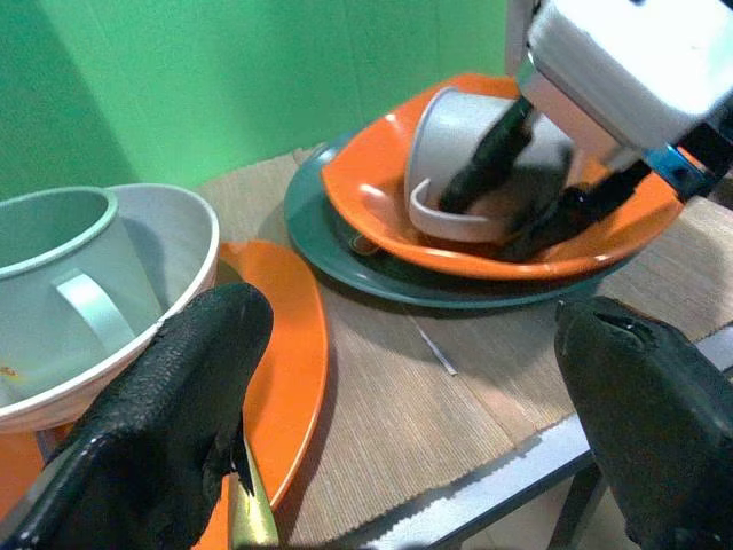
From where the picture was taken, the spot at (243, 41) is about 14.2 in away.
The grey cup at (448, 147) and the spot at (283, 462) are 6.8 in apart.
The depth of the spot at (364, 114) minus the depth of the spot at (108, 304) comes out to 10.2 in.
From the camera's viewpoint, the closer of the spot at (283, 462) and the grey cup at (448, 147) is the spot at (283, 462).
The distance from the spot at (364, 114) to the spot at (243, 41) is 5.0 in.
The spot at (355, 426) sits 8.4 in from the camera.
